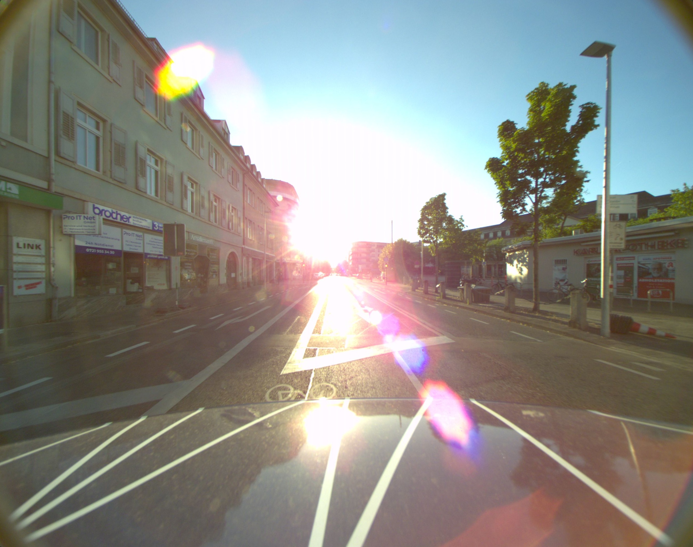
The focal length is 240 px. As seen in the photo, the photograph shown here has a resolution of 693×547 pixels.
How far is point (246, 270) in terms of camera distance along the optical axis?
2339 cm

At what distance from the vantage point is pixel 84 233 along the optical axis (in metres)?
7.43

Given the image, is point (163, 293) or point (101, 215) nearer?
point (101, 215)

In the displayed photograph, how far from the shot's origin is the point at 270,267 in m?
33.4

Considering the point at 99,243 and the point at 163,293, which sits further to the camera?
the point at 163,293

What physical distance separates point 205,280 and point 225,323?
986cm

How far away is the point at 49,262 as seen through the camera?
7051mm

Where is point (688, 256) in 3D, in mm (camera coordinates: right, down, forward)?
(15771, -939, 11258)

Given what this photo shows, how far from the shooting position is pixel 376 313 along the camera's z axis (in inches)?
390

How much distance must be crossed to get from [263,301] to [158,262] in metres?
5.52

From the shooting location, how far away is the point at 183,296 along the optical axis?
1334 centimetres

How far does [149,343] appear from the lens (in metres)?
6.14

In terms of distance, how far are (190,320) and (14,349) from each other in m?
3.92

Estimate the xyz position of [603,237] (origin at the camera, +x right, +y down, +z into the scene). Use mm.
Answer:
(6273, -949, 5973)

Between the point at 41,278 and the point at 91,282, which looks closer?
the point at 41,278

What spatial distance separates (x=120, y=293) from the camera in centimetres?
961

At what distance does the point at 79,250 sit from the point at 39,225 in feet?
4.22

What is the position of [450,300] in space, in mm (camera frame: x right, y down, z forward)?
(6005, 1409, 14296)

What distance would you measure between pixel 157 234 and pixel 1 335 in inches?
311

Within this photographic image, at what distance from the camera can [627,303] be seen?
12.1 meters

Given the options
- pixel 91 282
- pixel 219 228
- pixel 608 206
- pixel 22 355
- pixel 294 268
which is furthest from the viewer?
pixel 294 268

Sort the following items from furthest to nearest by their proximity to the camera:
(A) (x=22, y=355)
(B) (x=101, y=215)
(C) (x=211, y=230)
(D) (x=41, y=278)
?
(C) (x=211, y=230), (B) (x=101, y=215), (D) (x=41, y=278), (A) (x=22, y=355)

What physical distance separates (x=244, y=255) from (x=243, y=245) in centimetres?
103
